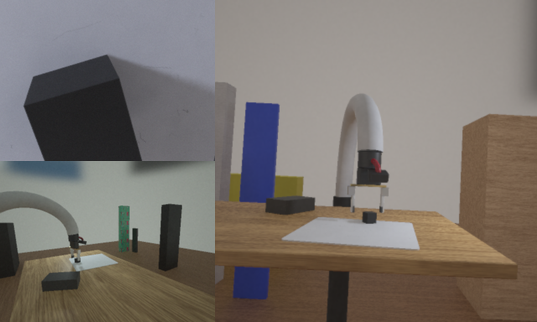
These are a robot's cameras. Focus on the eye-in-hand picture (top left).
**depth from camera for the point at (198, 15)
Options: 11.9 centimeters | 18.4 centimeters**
11.9 centimeters

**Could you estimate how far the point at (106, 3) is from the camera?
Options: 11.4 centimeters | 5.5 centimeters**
11.4 centimeters

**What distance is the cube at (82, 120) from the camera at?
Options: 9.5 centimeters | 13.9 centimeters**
9.5 centimeters

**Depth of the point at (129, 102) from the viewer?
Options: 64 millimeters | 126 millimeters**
126 millimeters

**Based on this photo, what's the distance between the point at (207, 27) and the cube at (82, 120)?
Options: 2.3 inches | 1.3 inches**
2.3 inches

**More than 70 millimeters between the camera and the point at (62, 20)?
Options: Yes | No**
Yes

